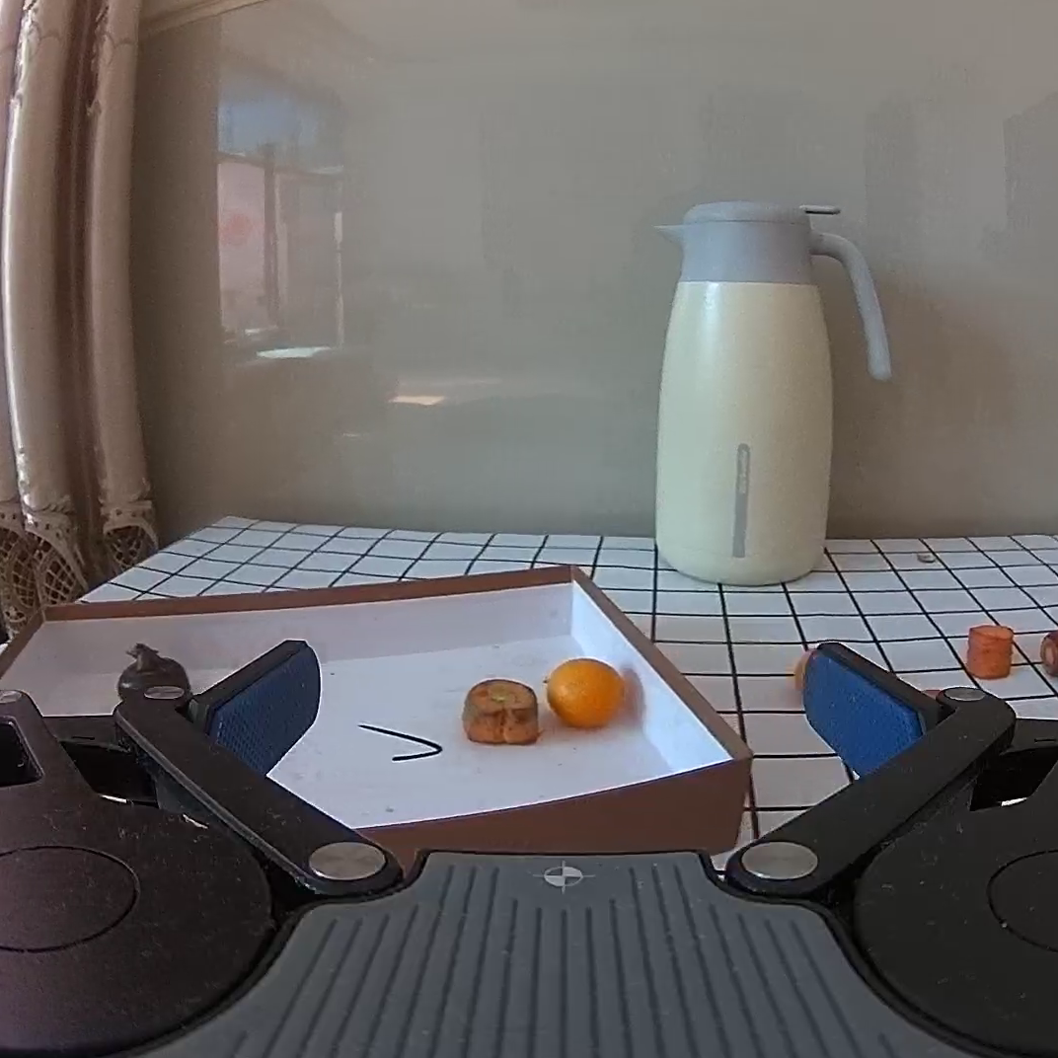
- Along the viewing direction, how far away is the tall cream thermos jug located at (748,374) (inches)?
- 19.4 inches
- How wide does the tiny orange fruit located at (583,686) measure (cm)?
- 3.7 centimeters
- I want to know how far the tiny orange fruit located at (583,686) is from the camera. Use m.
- 0.343 meters
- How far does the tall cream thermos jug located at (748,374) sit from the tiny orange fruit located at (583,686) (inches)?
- 10.0 inches
